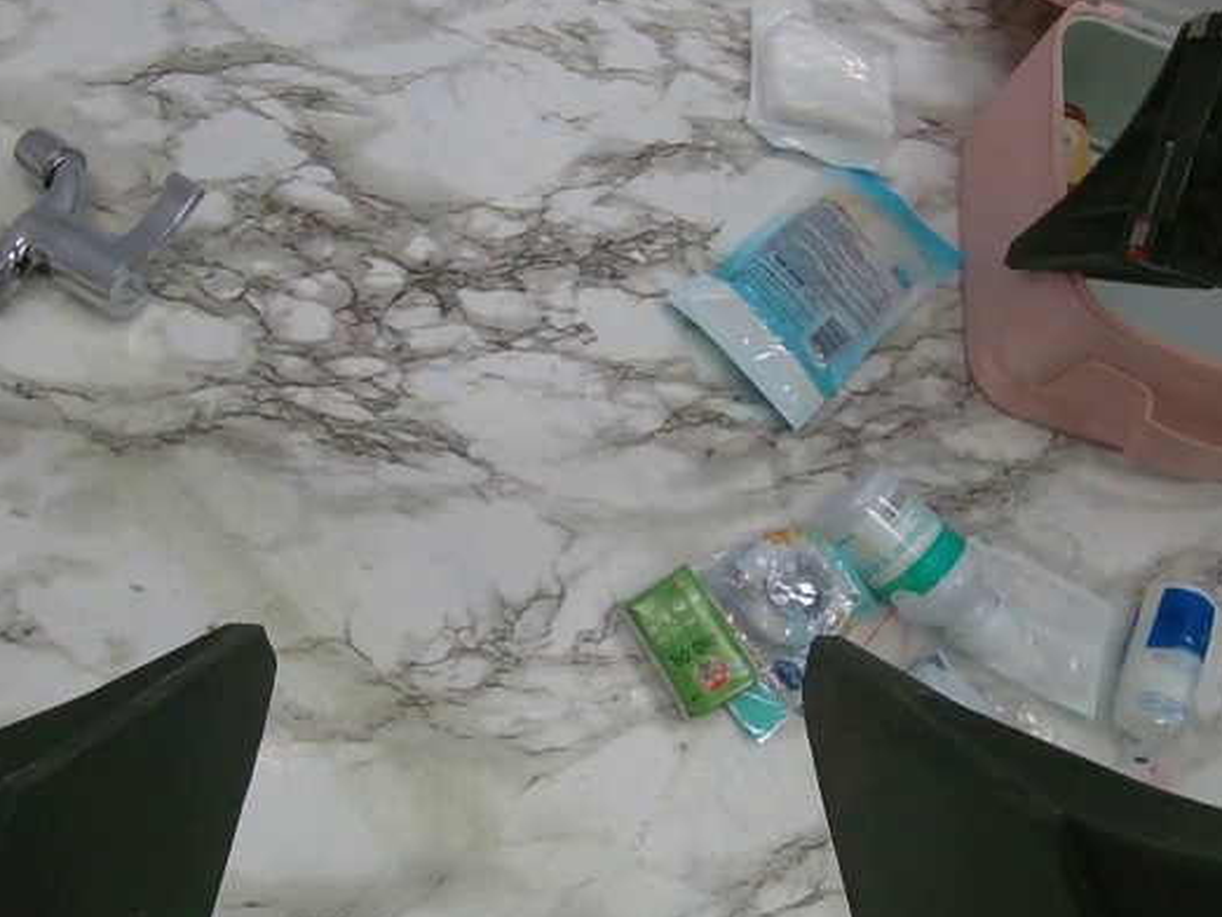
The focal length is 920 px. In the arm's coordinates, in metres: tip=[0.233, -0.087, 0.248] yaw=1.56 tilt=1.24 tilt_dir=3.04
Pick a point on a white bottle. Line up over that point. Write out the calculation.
White bottle: at (1152, 702)
Spot straight below the gripper: (399, 792)
Offset right in the image ~ 0.357 m
Offset up in the image ~ 0.047 m
Image right, in the arm's axes = (cos(yaw), sin(yaw)) = (cos(1.56), sin(1.56)) = (0.011, 1.000)
Image up, in the arm's axes = (-sin(yaw), cos(yaw)) = (-1.000, 0.011)
Move = offset right * image right + offset up * image up = 0.357 * (0.011, 1.000) + 0.047 * (-1.000, 0.011) = (-0.043, 0.358) m
Target = tip + move = (0.233, -0.087) + (-0.043, 0.358) = (0.190, 0.271) m
Distance to move = sqrt((-0.043)**2 + 0.358**2) = 0.361 m
Already lined up (within 0.02 m)? 0.361 >= 0.02, so no
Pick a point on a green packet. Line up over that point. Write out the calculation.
Green packet: at (679, 620)
Spot straight below the gripper: (399, 792)
Offset right in the image ~ 0.112 m
Offset up in the image ~ 0.072 m
Image right, in the arm's axes = (cos(yaw), sin(yaw)) = (cos(1.56), sin(1.56)) = (0.011, 1.000)
Image up, in the arm's axes = (-sin(yaw), cos(yaw)) = (-1.000, 0.011)
Move = offset right * image right + offset up * image up = 0.112 * (0.011, 1.000) + 0.072 * (-1.000, 0.011) = (-0.071, 0.113) m
Target = tip + move = (0.233, -0.087) + (-0.071, 0.113) = (0.162, 0.026) m
Distance to move = sqrt((-0.071)**2 + 0.113**2) = 0.133 m
Already lined up (within 0.02 m)? 0.133 >= 0.02, so no
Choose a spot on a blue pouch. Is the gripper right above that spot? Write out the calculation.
Blue pouch: at (845, 261)
Spot straight below the gripper: (399, 792)
Offset right in the image ~ 0.220 m
Offset up in the image ~ 0.281 m
Image right, in the arm's axes = (cos(yaw), sin(yaw)) = (cos(1.56), sin(1.56)) = (0.011, 1.000)
Image up, in the arm's axes = (-sin(yaw), cos(yaw)) = (-1.000, 0.011)
Move = offset right * image right + offset up * image up = 0.220 * (0.011, 1.000) + 0.281 * (-1.000, 0.011) = (-0.279, 0.223) m
Target = tip + move = (0.233, -0.087) + (-0.279, 0.223) = (-0.046, 0.136) m
Distance to move = sqrt((-0.279)**2 + 0.223**2) = 0.357 m
Lined up (within 0.02 m)? 0.357 >= 0.02, so no
